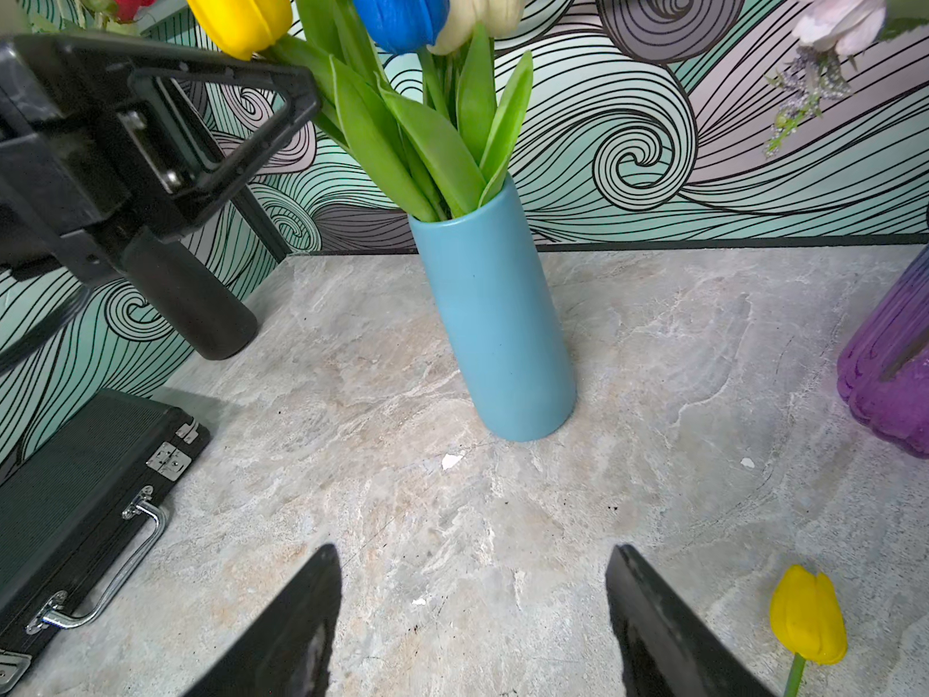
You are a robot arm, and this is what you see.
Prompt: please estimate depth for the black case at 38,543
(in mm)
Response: 393

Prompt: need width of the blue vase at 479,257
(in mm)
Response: 82

